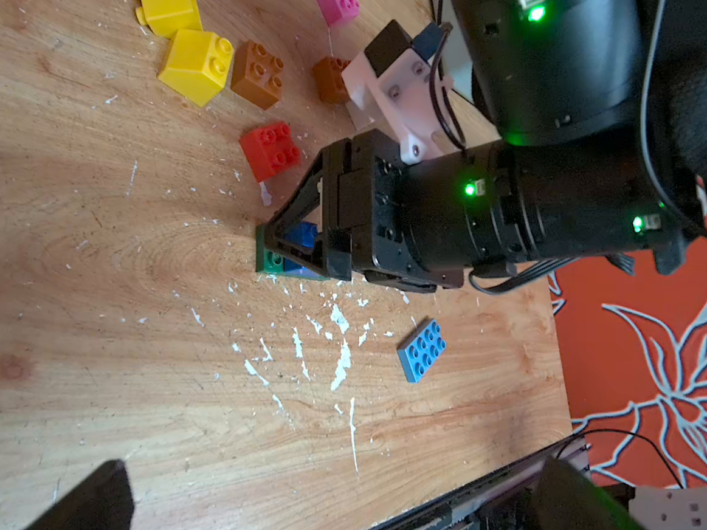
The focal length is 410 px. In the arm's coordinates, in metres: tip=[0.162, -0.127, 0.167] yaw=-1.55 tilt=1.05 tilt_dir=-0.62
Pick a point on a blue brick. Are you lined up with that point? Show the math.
Blue brick: pixel (423, 346)
Going straight down, the gripper lands at: (100, 430)
Gap right in the picture: about 0.273 m
Gap up in the picture: about 0.051 m
Picture right, in the arm's axes = (cos(yaw), sin(yaw)) = (cos(-1.55), sin(-1.55)) = (0.021, -1.000)
Picture up, in the arm's axes = (-sin(yaw), cos(yaw)) = (1.000, 0.021)
Move = gap right * picture right + gap up * picture up = 0.273 * (0.021, -1.000) + 0.051 * (1.000, 0.021) = (0.057, -0.272) m
Target = tip + move = (0.162, -0.127) + (0.057, -0.272) = (0.219, -0.399) m
Distance to move = sqrt(0.057^2 + (-0.272)^2) = 0.278 m
Lined up (within 0.02 m)? 0.278 >= 0.02, so no
